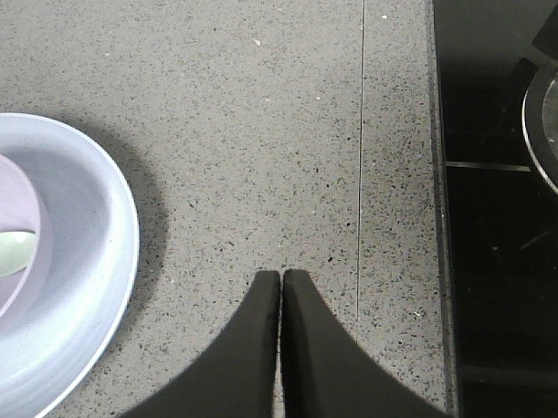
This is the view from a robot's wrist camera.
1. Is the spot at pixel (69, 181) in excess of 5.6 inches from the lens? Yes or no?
Yes
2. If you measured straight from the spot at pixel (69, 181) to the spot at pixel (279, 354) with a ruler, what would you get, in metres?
Approximately 0.268 metres
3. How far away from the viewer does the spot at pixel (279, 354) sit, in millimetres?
Approximately 112 millimetres
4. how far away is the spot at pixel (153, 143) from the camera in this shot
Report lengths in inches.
Approximately 13.8 inches
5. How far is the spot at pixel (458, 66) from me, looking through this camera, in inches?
Approximately 14.4 inches
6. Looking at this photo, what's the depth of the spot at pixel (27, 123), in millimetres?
Approximately 329 millimetres
